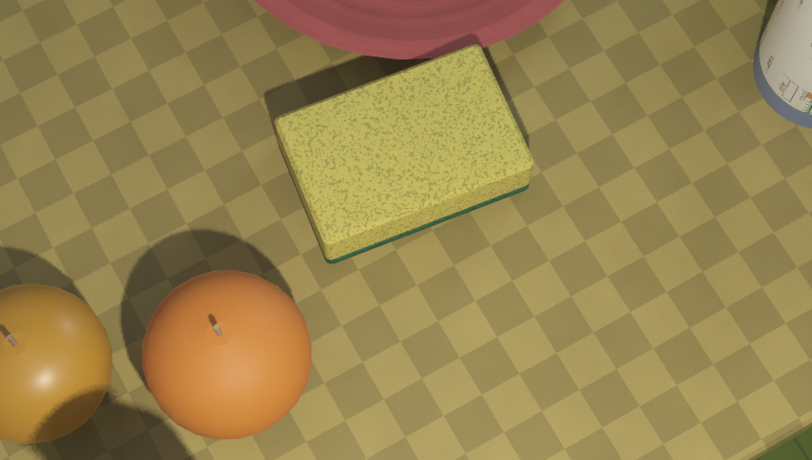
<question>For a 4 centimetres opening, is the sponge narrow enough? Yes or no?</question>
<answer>No.</answer>
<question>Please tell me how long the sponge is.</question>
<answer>10.7 centimetres.</answer>
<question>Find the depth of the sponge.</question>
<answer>74.8 centimetres.</answer>
